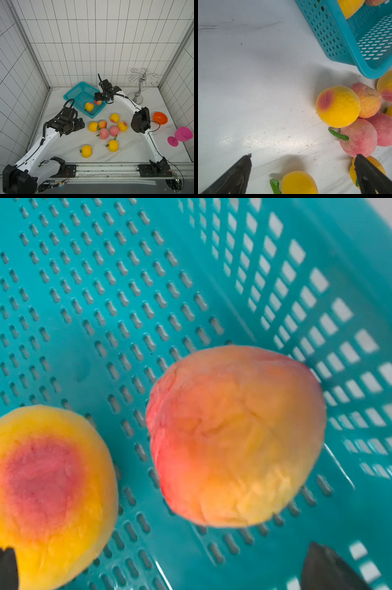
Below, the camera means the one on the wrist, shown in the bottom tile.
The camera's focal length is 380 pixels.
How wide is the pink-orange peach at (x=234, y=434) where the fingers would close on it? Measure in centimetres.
6.8 cm
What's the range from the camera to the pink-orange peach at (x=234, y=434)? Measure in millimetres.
129 mm
